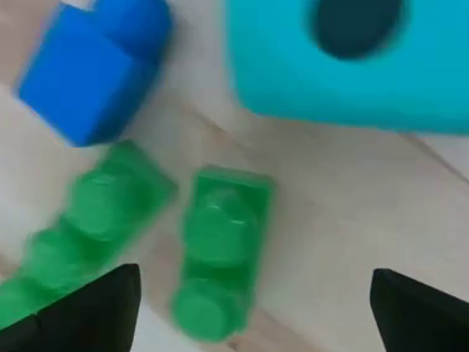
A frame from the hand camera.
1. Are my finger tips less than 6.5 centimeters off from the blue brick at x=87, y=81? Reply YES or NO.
NO
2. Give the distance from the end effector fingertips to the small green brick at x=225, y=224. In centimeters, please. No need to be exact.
3 centimeters
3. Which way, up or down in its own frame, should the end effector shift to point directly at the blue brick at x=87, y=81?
up
